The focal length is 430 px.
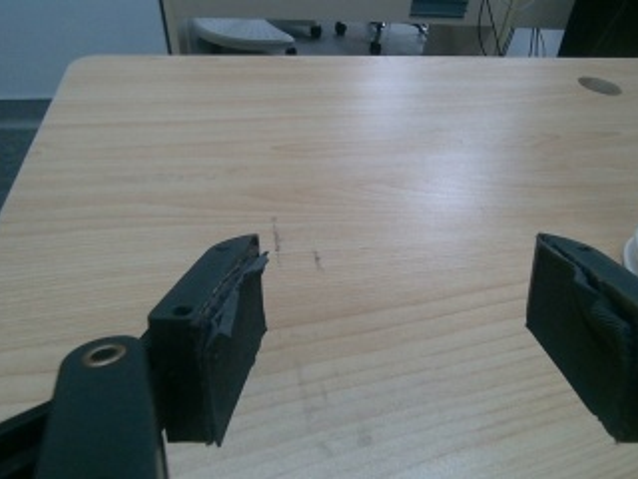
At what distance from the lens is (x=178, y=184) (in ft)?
0.950

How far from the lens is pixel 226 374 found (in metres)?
0.077

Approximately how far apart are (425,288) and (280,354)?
8.7cm

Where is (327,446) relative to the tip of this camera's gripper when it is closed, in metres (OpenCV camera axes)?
(-0.014, 0.074, 0.057)

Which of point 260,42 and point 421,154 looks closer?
point 421,154

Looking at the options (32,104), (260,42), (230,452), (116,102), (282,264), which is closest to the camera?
(230,452)

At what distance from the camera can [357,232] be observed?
0.264m

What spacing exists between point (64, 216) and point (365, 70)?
0.319m

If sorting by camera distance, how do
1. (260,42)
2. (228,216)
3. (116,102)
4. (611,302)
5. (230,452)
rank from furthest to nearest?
1. (260,42)
2. (116,102)
3. (228,216)
4. (230,452)
5. (611,302)

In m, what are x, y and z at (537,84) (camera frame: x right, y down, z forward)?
(0.241, -0.171, 0.459)

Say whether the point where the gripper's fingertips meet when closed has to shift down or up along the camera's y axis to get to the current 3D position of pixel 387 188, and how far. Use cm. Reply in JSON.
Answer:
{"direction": "up", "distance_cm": 4.3}

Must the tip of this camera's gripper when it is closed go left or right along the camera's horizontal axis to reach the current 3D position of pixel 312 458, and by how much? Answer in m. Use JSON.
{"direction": "left", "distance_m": 0.021}

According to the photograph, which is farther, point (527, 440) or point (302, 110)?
point (302, 110)

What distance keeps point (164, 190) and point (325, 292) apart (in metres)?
0.131

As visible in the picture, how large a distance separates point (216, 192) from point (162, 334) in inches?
8.92

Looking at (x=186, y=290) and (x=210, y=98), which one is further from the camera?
(x=210, y=98)

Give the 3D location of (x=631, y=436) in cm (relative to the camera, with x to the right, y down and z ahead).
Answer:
(5.4, 3.4, 7.1)

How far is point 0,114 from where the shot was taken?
148.6cm

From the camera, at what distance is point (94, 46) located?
54.47 inches

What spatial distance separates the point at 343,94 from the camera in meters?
0.405

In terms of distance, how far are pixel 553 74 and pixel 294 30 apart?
1.977 metres

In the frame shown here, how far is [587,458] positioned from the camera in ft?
0.553

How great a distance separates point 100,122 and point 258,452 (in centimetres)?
28.2

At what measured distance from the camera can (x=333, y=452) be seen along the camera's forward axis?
0.551 feet

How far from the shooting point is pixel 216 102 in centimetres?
37.7

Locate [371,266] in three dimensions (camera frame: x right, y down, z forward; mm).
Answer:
(30, 15, 243)

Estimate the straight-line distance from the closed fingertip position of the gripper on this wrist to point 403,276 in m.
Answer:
0.131
